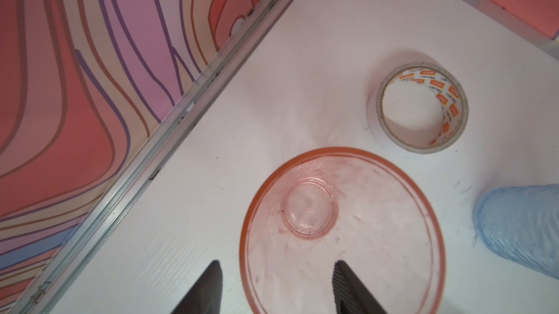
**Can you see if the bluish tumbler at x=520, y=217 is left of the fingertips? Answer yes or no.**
No.

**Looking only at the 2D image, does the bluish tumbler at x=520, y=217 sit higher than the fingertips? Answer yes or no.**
Yes.

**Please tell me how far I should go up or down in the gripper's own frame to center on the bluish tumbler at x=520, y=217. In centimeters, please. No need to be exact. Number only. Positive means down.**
3

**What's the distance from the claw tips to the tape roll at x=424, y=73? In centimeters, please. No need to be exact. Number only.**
24

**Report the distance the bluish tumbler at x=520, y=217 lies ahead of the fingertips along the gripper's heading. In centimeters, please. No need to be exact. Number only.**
7

